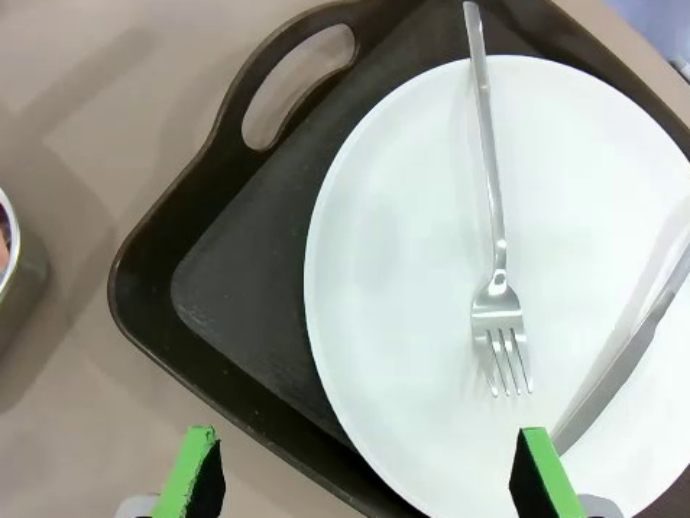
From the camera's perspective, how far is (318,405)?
9.38 inches

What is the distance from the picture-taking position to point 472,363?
242 mm

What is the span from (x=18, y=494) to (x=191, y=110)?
215 millimetres

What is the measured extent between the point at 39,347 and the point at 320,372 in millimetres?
140

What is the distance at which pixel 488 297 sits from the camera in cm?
24.7

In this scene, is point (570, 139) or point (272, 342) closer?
point (272, 342)

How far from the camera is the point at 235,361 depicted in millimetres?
237

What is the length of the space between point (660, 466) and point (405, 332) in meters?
0.165

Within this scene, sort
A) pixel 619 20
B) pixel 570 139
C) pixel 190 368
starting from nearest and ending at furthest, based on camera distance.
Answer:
1. pixel 190 368
2. pixel 570 139
3. pixel 619 20

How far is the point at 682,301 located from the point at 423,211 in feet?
0.540

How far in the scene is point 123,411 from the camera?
0.743 ft

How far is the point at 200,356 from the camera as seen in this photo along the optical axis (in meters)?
0.229

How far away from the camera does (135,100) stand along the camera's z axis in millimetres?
253

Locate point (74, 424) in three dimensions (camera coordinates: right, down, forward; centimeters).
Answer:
(-13.2, 7.7, 22.2)

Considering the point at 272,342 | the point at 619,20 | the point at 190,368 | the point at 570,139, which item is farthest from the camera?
the point at 619,20

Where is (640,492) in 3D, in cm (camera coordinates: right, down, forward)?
(15.8, 12.5, 23.3)

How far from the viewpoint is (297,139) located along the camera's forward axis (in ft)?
0.849

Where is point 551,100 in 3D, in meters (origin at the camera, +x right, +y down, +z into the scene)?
(0.112, -0.089, 0.266)

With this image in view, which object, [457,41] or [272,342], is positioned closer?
[272,342]

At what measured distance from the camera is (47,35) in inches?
9.98

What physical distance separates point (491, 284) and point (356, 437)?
0.097 m

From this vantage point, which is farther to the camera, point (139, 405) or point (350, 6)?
point (350, 6)

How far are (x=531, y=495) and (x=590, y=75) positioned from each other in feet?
0.860
